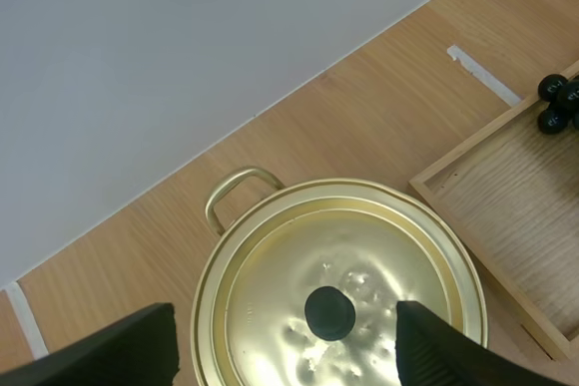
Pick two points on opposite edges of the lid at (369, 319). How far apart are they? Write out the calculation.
Real size ≈ 16.9 cm
Endpoints: (193, 319), (485, 319)
Size in pixels = 485 − 193 = 292 px
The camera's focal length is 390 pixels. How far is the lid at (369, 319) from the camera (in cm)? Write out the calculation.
Depth = focal length × real size ÷ size in pixels = 390 × 16.9 ÷ 292 = 22.6 cm
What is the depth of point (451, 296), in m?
0.222
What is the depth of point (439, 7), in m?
0.384
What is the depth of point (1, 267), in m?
0.318
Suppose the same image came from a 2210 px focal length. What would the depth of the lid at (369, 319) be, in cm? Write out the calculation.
Depth = focal length × real size ÷ size in pixels = 2210 × 16.9 ÷ 292 = 127.9 cm
